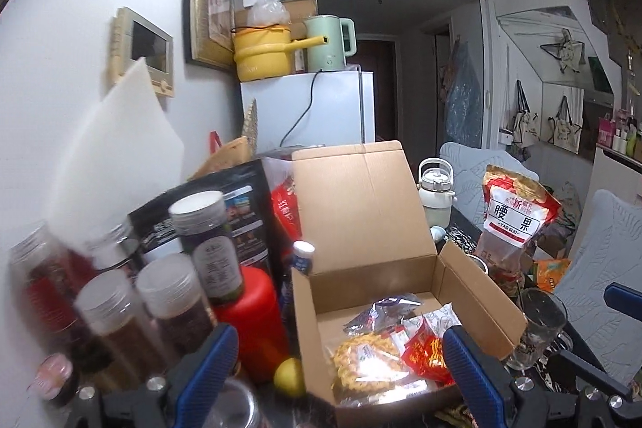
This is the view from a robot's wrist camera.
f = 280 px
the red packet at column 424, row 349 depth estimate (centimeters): 34.0
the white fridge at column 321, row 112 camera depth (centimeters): 95.9
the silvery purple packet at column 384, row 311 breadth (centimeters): 4.4
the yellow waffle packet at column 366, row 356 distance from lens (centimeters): 32.1
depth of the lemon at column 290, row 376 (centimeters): 32.3
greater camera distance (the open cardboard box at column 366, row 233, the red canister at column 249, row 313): open cardboard box
